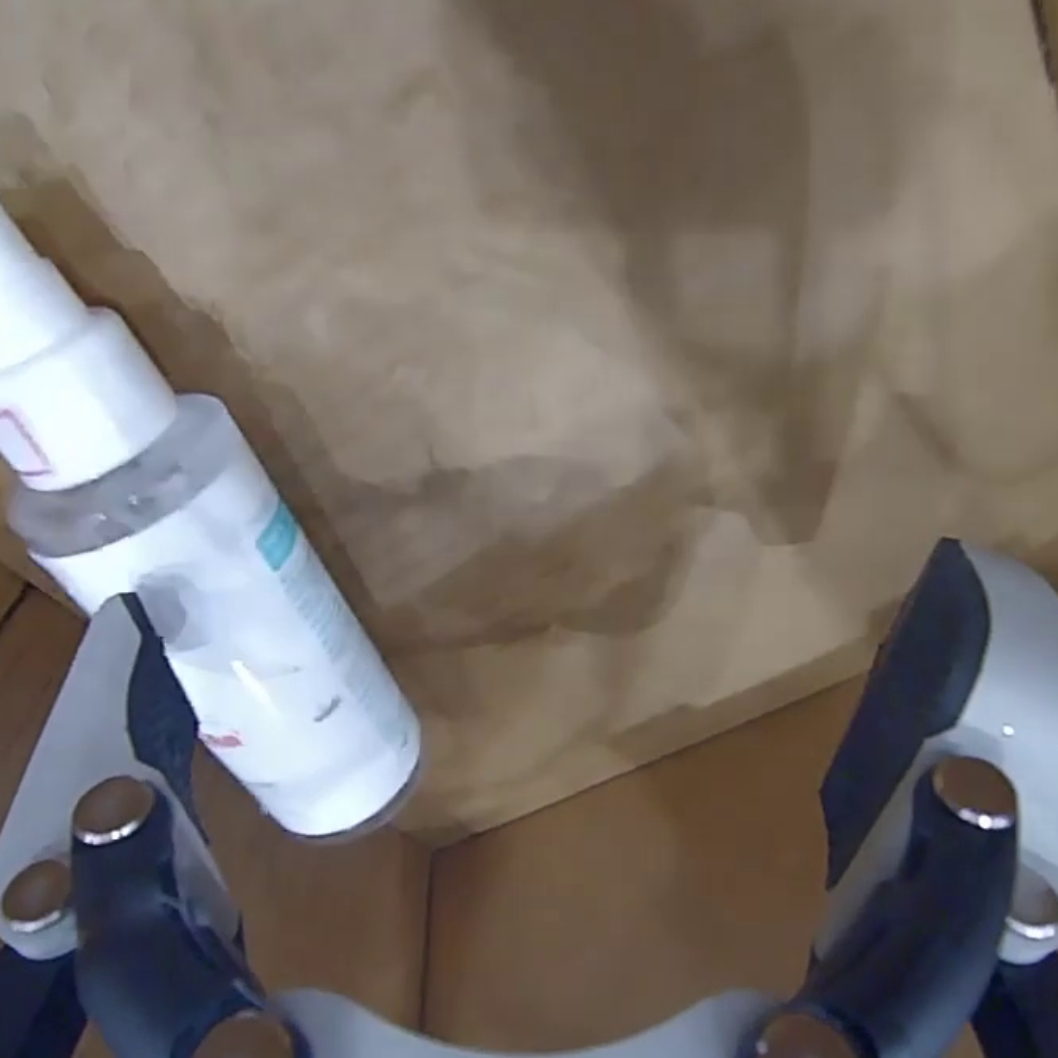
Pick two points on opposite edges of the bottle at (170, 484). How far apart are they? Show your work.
Real size ≈ 3.6 cm
Endpoints: (47, 572), (241, 435)
Size in the image = √((241 - 47)² + (572 - 435)²) = 237 px
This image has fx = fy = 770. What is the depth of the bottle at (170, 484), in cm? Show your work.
Distance = focal length · real size / size in the image = 770 · 3.6 / 237 = 11.7 cm
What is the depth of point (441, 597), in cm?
17.8
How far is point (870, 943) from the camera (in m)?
0.068
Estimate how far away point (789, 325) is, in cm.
14.3
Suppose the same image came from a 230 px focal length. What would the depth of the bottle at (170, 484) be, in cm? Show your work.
Distance = focal length · real size / size in the image = 230 · 3.6 / 237 = 3.5 cm
